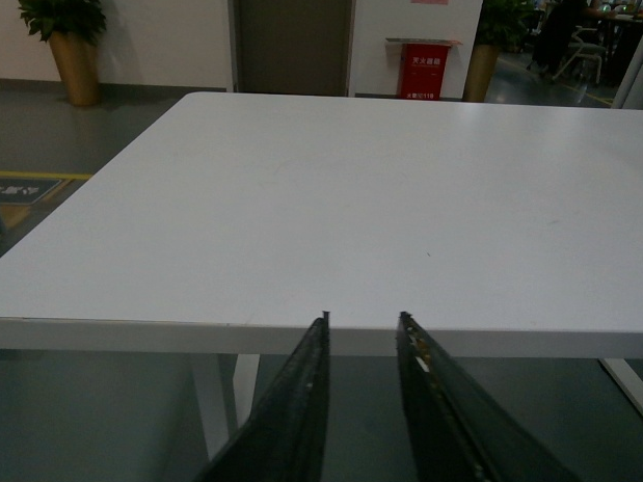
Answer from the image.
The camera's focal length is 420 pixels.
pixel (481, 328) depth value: 265 mm
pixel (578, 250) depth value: 353 mm
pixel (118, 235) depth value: 349 mm
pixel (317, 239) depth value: 353 mm
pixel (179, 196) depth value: 417 mm
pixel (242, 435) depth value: 62 mm
